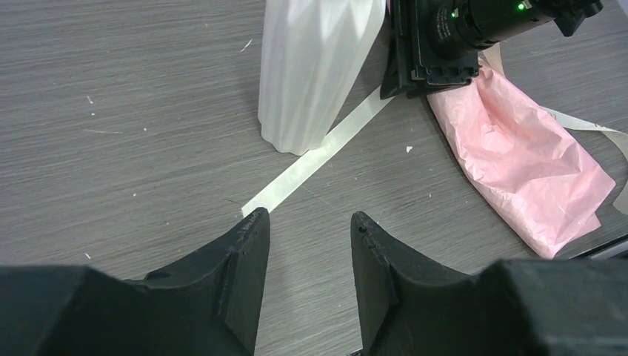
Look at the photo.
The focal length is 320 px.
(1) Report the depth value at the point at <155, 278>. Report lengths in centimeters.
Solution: 7.3 cm
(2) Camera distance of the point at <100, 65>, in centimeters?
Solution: 35.5 cm
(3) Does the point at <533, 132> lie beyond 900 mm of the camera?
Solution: no
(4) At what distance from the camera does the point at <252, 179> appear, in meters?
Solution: 0.350 m
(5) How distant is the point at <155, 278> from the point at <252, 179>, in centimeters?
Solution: 28.0 cm
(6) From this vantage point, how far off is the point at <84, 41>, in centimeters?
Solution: 35.9 cm
